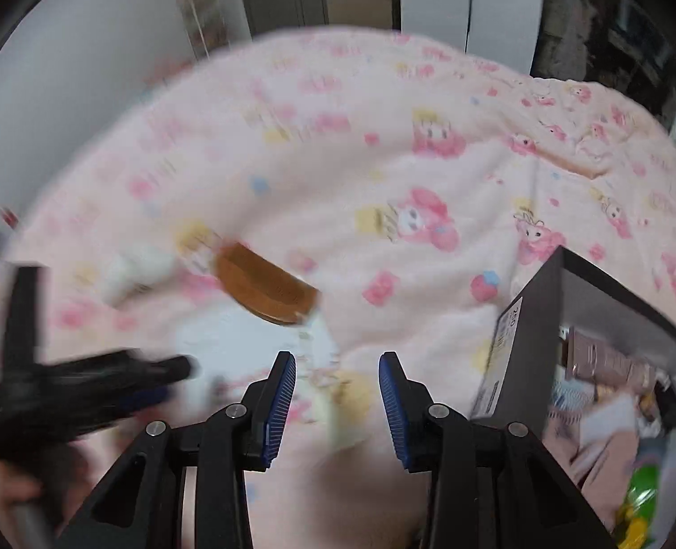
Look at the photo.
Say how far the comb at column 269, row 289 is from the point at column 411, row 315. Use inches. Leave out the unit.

5.0

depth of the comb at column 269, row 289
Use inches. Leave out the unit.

9.6

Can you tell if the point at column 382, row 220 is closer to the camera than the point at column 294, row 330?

nope

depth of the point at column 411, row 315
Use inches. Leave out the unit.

8.6

